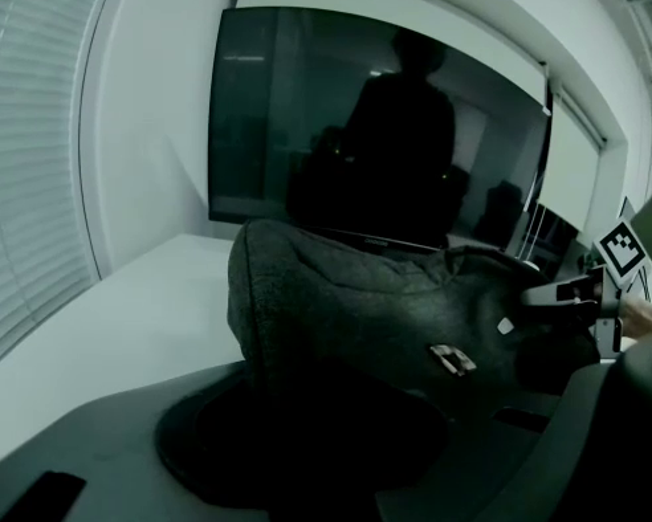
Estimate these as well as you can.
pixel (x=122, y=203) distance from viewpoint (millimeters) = 268
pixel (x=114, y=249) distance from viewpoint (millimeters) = 267
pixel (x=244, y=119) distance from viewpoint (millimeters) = 243
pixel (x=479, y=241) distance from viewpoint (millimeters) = 363
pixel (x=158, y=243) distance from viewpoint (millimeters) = 398
